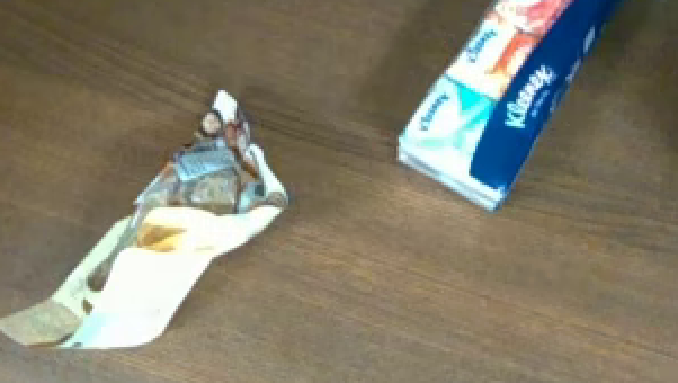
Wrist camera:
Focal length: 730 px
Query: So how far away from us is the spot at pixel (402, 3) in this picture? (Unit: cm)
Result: The spot at pixel (402, 3) sits about 54.4 centimeters away.
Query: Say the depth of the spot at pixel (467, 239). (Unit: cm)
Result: The depth is 49.4 centimeters.
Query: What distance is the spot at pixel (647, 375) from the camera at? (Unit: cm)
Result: 46.4 centimeters from the camera.
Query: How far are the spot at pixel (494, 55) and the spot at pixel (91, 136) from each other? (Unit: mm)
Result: Straight line: 296 millimeters.
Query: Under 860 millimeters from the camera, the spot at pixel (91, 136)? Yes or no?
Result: yes
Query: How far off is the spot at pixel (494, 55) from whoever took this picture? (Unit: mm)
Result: Approximately 464 millimeters.
